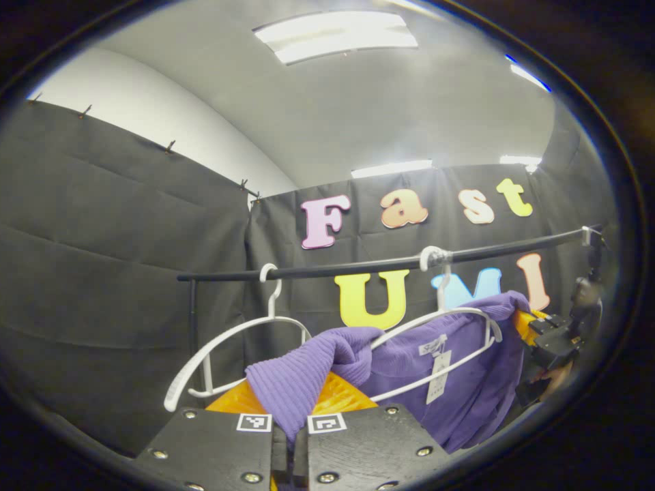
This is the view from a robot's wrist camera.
depth to point (x=408, y=219) - 1.10 meters
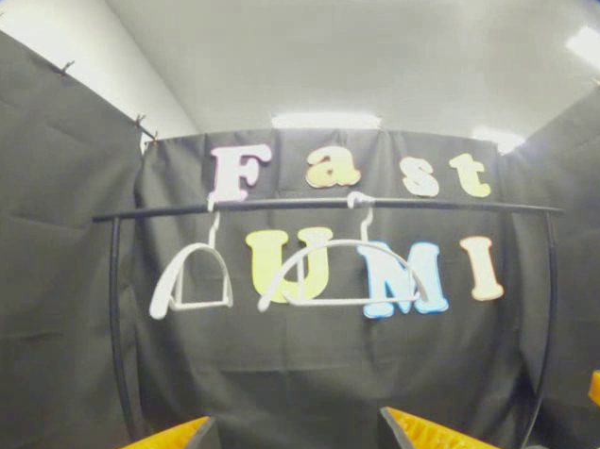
depth to point (x=273, y=221) - 1.29 meters
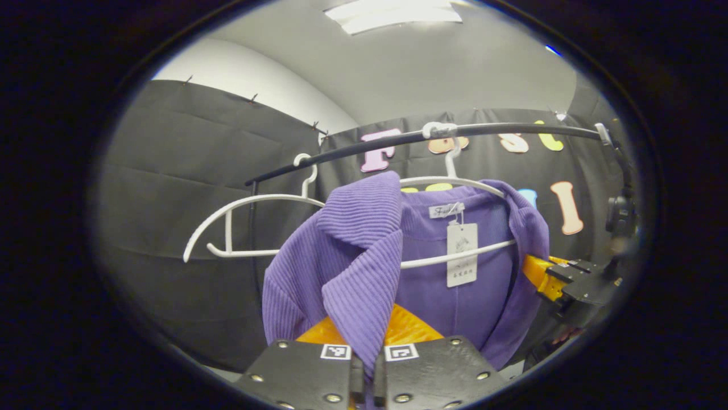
depth to point (x=322, y=91) - 2.12 meters
